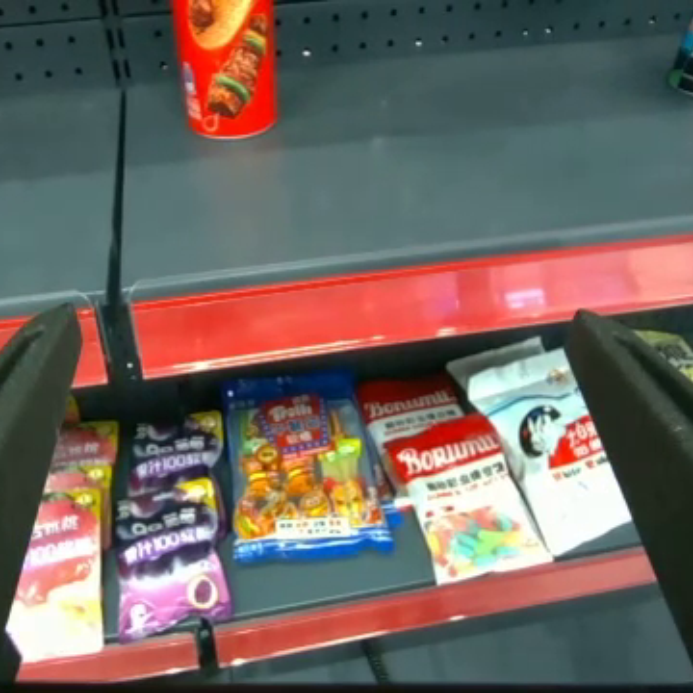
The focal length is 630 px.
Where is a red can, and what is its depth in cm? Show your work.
Location: (218, 60)
Endpoints: (179, 70), (273, 67)
Size in the image = √((273 − 179)² + (70 − 67)²) = 94 px
Real size ≈ 6.4 cm
Distance from the camera = focal length × real size ÷ size in the image = 630 × 6.4 ÷ 94 = 42.9 cm
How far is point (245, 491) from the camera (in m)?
0.666
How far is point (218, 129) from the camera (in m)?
0.442
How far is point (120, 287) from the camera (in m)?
0.323
